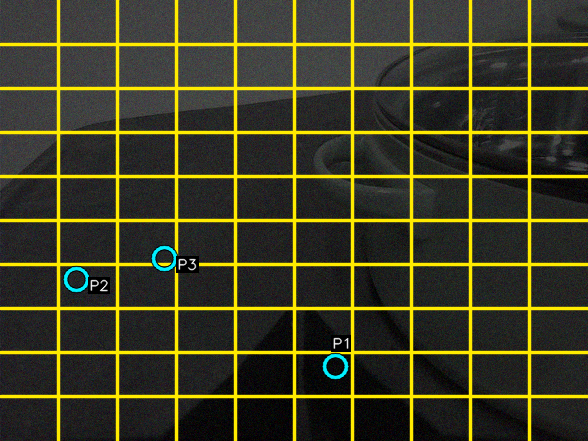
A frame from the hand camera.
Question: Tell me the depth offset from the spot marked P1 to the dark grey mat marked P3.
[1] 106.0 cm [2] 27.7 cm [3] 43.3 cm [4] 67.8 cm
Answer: [2]

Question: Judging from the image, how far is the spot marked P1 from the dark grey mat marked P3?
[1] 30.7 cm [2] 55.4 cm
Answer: [1]

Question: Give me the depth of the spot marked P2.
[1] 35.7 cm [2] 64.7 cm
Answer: [1]

